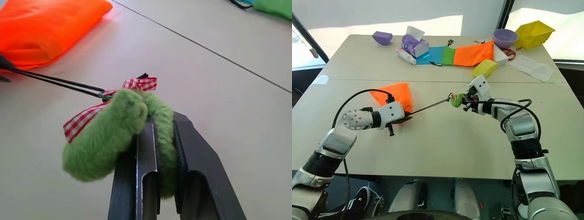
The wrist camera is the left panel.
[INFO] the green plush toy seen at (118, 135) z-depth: 6.3 cm.
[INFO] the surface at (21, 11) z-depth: 23.8 cm.
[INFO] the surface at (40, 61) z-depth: 21.6 cm.
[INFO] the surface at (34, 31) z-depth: 22.0 cm.
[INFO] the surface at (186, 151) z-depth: 6.1 cm.
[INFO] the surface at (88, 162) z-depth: 6.4 cm.
